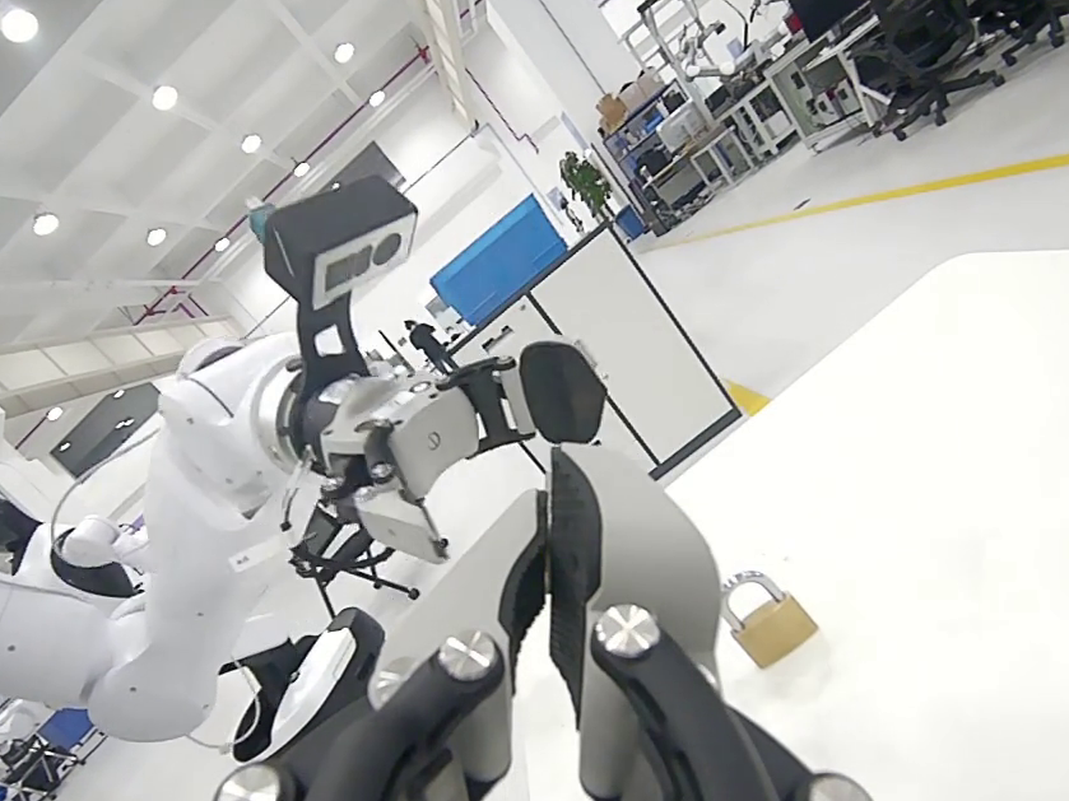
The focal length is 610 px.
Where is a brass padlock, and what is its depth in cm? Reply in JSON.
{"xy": [772, 628], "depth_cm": 36.9}
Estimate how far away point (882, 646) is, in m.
0.33
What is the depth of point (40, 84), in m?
4.08
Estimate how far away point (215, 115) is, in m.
5.70
